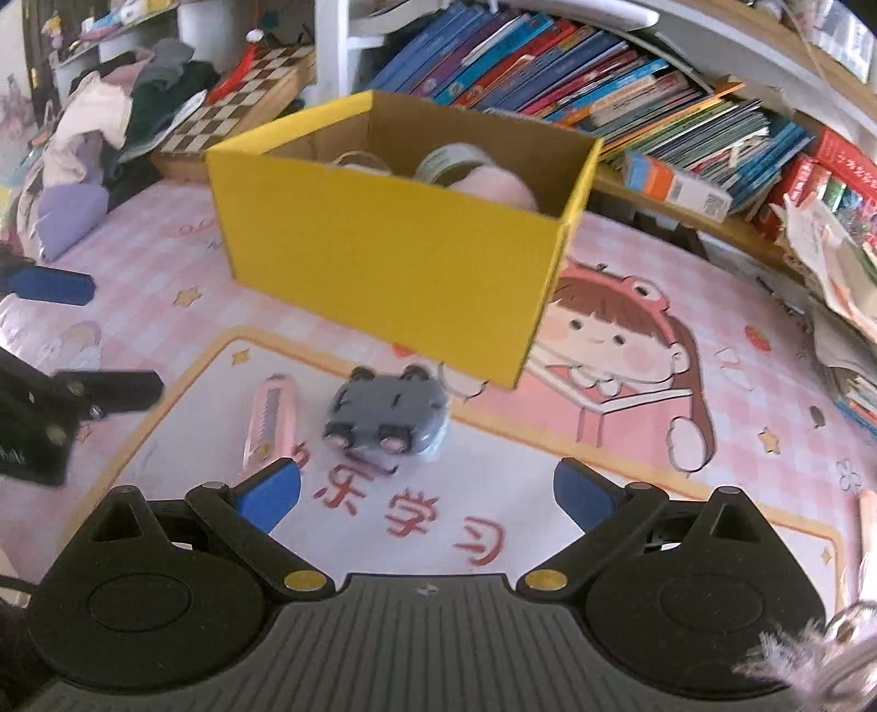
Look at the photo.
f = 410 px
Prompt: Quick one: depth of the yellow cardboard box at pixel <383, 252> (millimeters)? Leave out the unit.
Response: 218

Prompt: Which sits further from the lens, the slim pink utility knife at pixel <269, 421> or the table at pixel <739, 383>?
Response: table

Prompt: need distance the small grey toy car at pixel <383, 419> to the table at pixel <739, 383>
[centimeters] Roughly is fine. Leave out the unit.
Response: 30

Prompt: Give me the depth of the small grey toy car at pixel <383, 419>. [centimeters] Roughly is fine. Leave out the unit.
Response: 18

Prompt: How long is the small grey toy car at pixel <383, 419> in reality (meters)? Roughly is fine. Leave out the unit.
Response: 0.06

